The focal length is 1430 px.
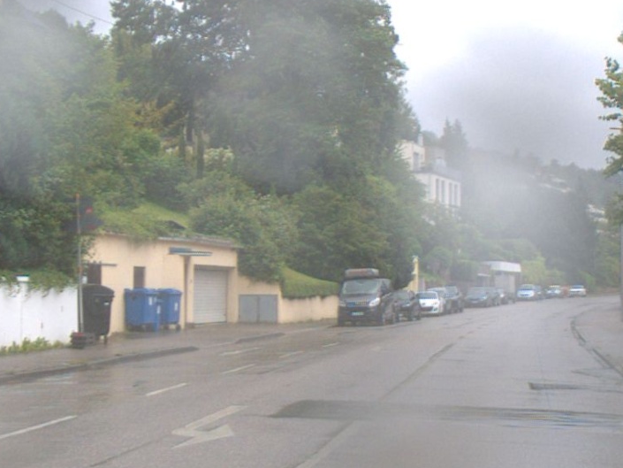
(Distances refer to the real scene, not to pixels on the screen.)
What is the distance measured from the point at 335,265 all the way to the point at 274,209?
9156mm

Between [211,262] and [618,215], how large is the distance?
2768 cm

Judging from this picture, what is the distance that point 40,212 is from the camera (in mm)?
32786

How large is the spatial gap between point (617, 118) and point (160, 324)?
21.7 m

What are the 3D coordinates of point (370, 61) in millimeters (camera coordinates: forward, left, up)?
(78931, -3253, 9016)

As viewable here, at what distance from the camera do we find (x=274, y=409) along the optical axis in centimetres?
1700

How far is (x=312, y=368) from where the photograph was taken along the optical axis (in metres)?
26.0

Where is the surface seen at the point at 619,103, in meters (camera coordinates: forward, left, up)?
(29.00, -6.19, 2.50)

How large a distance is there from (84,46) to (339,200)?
26812 mm

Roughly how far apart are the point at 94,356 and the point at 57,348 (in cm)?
280

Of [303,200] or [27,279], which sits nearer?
[27,279]

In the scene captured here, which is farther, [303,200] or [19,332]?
[303,200]

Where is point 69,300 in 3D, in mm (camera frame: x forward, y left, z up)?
(34629, 5901, -1535)

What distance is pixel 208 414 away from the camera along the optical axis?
1652 cm

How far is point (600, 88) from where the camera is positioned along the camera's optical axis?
27286 mm

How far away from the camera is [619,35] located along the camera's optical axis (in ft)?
97.9

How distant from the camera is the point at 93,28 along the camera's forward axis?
158 feet

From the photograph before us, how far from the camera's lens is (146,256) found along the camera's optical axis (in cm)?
4765

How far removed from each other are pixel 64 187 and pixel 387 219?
1857 inches

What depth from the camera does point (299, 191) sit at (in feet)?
255
